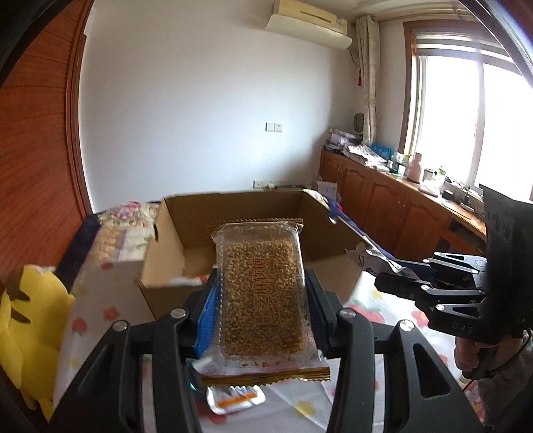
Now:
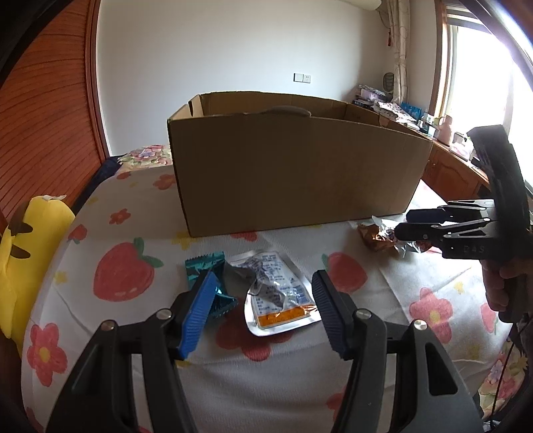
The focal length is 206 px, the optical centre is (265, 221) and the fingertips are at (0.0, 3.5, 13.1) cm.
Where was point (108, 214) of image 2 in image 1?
[101, 309]
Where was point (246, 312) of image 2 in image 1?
[208, 399]
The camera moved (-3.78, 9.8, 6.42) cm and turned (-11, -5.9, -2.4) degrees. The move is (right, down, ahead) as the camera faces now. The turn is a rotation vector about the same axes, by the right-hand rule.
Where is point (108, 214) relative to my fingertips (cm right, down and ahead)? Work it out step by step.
Same point in image 1: (101, 309)
Lens distortion: too large to triangulate
Depth ≈ 22.4 cm
Right of the camera ≈ -21.7 cm
Down from the camera ≈ -0.9 cm
Offset = (right, down, depth) − fingertips = (-21.7, -0.9, 22.4) − (0.0, 3.5, 13.1) = (-21.7, -4.4, 9.3) cm
Between the fingers? no
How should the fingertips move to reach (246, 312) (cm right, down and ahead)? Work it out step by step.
Same point in image 1: (208, 399)
Lens distortion: too large to triangulate
Depth ≈ 13.2 cm
Right of the camera ≈ -1.3 cm
Down from the camera ≈ 6.3 cm
Offset = (right, down, depth) − fingertips = (-1.3, 6.3, 13.2) − (0.0, 3.5, 13.1) = (-1.3, 2.8, 0.1) cm
Between the fingers? no
